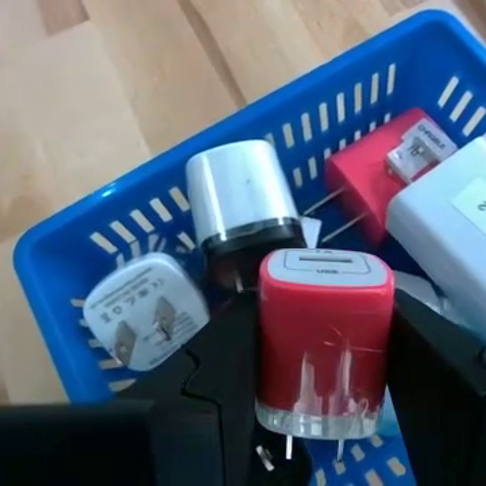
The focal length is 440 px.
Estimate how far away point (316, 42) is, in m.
0.21
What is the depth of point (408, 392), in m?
0.08
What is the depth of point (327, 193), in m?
0.17
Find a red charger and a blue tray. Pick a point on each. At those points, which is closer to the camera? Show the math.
Red charger: at (326, 288), depth ≈ 9.0 cm
Blue tray: at (421, 66), depth ≈ 14.6 cm
Comparison: 9.0 < 14.6
Answer: red charger
